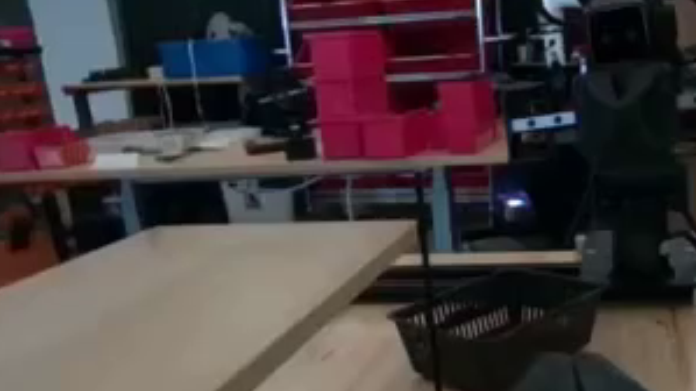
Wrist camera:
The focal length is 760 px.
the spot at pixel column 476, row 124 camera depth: 94 in
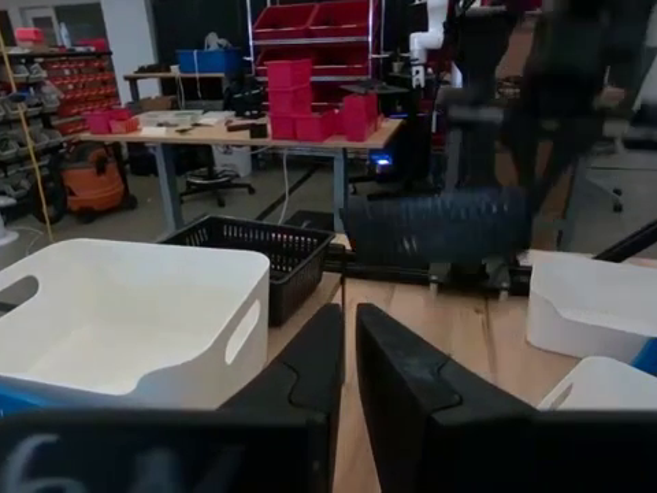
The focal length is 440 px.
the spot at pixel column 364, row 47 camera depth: 159 in
